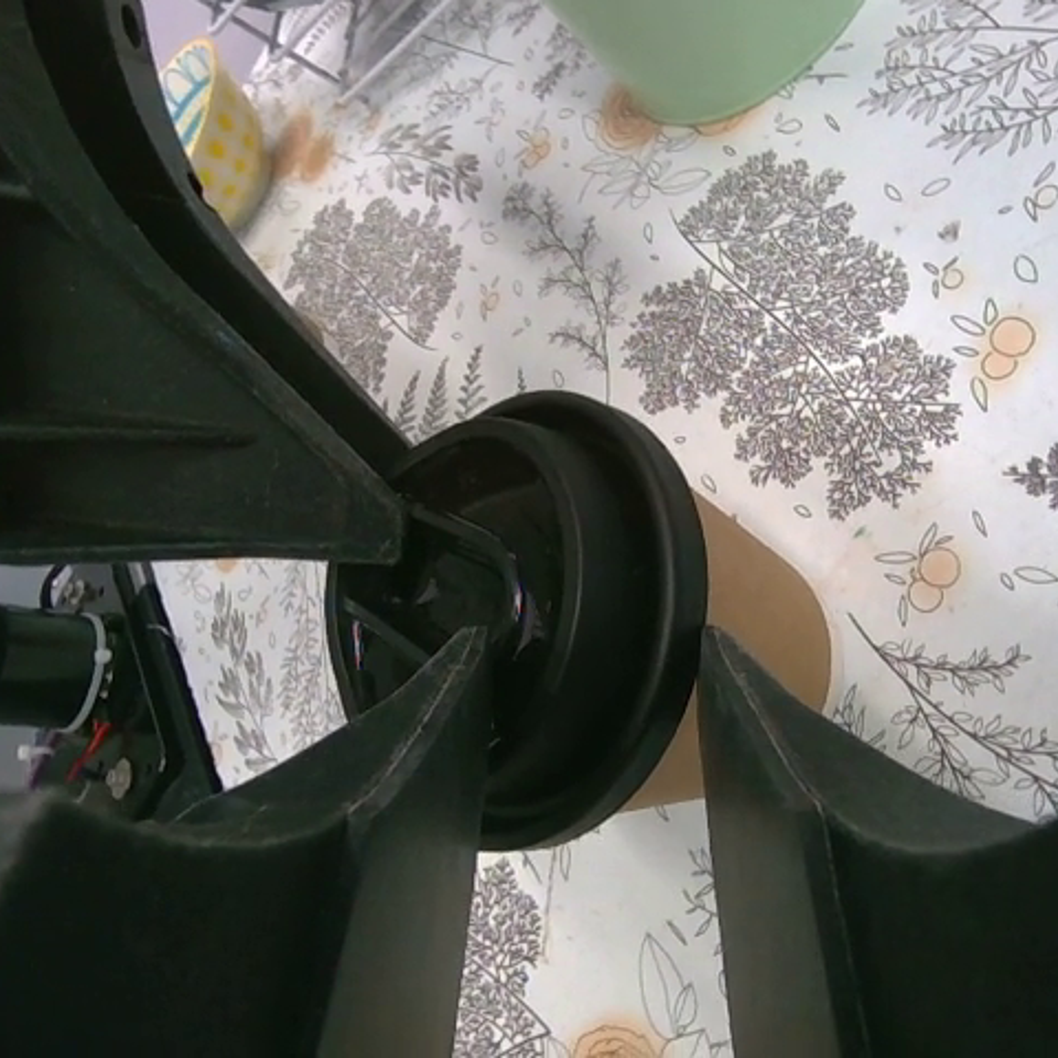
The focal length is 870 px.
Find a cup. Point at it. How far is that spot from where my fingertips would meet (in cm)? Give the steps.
Where the fingertips would meet: at (599, 650), depth ≈ 14.9 cm
Cup: at (212, 111), depth ≈ 45.6 cm
Forward = object depth - fingertip depth = 45.6 - 14.9 = 30.7 cm
Right of the fingertips ≈ -20.9 cm
Down from the fingertips ≈ -24.7 cm
Distance = sqrt(forward^2 + right^2 + down^2) = sqrt(30.7^2 + (-20.9)^2 + (-24.7)^2) = 44.6 cm
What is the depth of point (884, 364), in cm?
23.2
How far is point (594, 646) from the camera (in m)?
0.14
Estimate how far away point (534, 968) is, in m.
0.26
